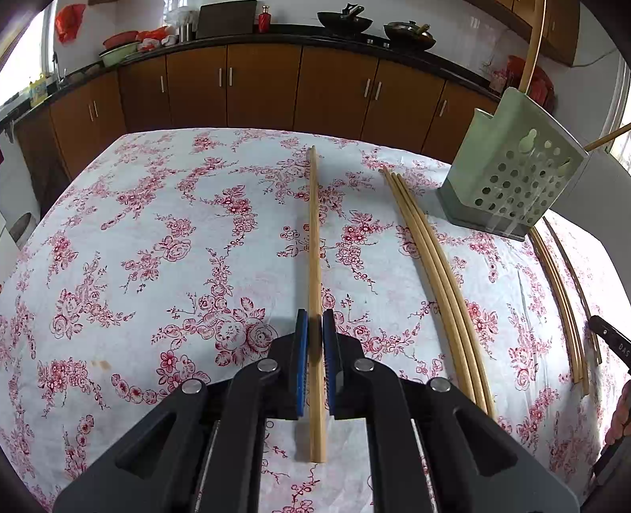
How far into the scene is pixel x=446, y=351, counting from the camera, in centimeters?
12.6
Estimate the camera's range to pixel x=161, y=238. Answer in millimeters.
149
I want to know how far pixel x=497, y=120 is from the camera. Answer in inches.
5.1
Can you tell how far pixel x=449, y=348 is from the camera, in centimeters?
12.7
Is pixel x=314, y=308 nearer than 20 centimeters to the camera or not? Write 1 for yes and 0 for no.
1
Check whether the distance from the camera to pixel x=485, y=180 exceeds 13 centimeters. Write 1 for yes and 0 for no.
1
